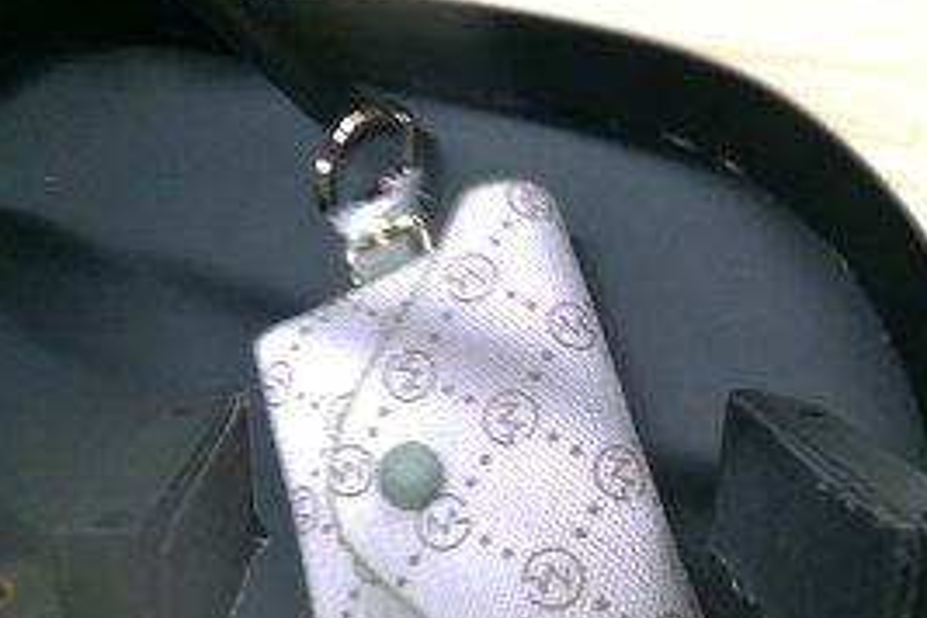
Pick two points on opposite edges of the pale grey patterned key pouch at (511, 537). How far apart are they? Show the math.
Real size ≈ 5.9 cm
Endpoints: (313, 609), (655, 485)
Apparent size = √((655 - 313)² + (609 - 485)²) = 364 px
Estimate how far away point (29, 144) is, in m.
0.217
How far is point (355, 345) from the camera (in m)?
0.132
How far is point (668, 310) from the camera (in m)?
0.132
